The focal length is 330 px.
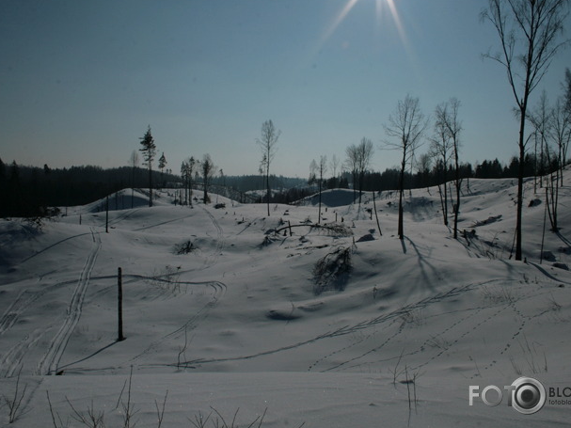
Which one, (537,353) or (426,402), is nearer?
(426,402)

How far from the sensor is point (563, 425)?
10.6 feet

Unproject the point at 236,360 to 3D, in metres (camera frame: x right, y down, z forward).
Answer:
(-1.36, 4.05, 9.15)

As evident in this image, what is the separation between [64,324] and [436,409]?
544 inches

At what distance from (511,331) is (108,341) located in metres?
11.9

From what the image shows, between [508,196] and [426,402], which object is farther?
[508,196]

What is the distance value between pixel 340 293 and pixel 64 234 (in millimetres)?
20371

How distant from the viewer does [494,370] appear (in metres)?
6.29

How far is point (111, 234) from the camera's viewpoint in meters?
26.2

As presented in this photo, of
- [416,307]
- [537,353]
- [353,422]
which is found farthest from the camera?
[416,307]

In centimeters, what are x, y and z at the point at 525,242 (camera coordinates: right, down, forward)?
(1722, 204, 2495)

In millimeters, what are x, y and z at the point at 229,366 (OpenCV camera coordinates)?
(-1489, 4054, 8803)

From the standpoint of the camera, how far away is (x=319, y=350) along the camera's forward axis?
9.26 m

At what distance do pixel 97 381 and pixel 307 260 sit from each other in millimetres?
12588

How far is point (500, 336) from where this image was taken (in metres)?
8.07

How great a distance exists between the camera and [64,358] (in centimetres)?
995

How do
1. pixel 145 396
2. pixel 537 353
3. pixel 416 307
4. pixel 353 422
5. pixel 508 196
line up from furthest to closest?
1. pixel 508 196
2. pixel 416 307
3. pixel 537 353
4. pixel 145 396
5. pixel 353 422

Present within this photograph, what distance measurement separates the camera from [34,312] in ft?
45.8

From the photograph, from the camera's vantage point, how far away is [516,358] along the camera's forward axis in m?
6.70

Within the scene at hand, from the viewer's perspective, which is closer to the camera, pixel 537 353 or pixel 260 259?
pixel 537 353

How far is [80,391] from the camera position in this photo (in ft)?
14.0

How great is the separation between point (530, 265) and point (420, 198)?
41.2 metres

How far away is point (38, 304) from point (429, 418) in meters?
17.1
